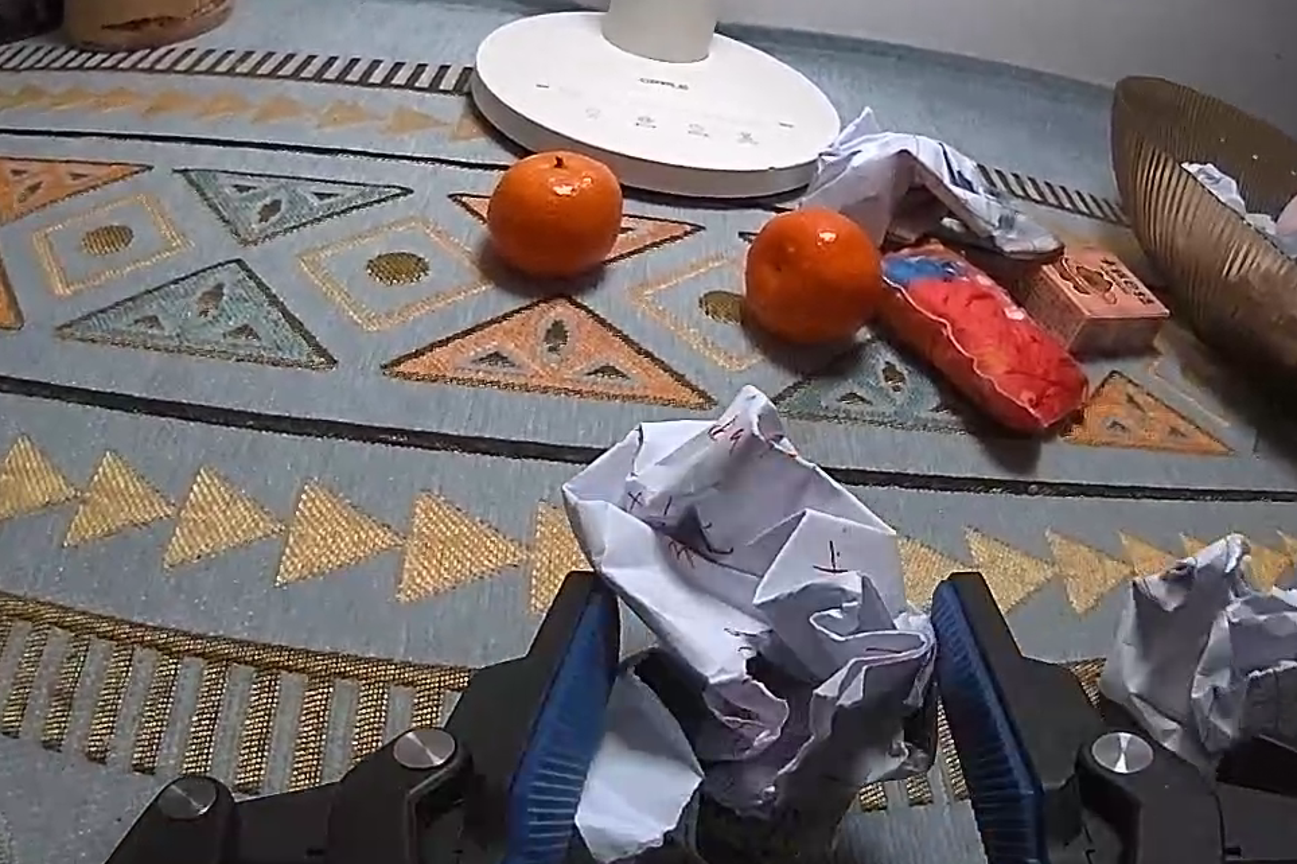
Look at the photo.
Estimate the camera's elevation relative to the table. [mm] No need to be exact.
146 millimetres
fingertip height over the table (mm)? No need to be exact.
38 millimetres
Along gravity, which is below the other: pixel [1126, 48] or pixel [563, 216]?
Pixel [563, 216]
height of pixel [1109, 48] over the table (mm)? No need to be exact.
69 millimetres
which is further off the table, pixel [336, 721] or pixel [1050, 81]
Pixel [1050, 81]
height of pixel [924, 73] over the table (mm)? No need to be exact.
17 millimetres
